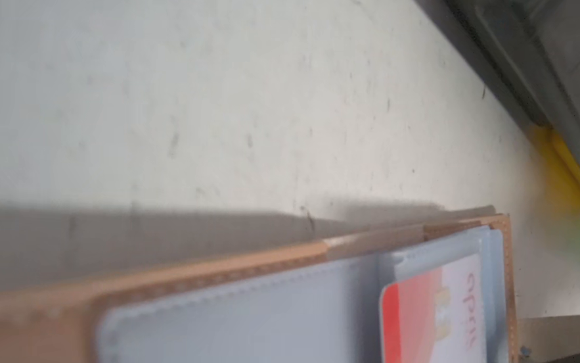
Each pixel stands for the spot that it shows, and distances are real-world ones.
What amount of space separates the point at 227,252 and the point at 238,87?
0.026 metres

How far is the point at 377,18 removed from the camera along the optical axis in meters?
0.111

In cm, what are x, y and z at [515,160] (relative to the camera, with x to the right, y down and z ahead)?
(9.6, -0.9, 17.8)

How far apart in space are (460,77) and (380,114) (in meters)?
0.051

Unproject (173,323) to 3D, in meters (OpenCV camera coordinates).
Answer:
(-0.016, 0.019, 0.062)

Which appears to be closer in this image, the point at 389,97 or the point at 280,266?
the point at 280,266

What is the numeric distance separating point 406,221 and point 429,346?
0.032 m

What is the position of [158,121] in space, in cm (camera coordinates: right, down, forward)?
(-1.8, -0.7, 6.9)

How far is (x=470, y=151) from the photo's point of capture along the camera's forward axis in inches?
5.77

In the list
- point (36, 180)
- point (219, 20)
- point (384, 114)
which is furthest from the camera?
point (384, 114)

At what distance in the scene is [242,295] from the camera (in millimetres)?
69

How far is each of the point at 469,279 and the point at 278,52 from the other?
0.254ft

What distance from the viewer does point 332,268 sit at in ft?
0.272

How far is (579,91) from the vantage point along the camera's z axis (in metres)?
0.128

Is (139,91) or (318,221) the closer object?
(139,91)

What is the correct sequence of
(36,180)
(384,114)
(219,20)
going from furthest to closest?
(384,114) > (219,20) > (36,180)

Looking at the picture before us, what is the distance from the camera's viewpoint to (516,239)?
174 mm

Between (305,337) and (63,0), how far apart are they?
0.183 ft

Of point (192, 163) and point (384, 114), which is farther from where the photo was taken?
point (384, 114)

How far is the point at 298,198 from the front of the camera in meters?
0.087

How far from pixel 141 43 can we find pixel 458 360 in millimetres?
100

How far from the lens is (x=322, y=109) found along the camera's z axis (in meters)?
0.094

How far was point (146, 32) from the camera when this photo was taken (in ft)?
0.231
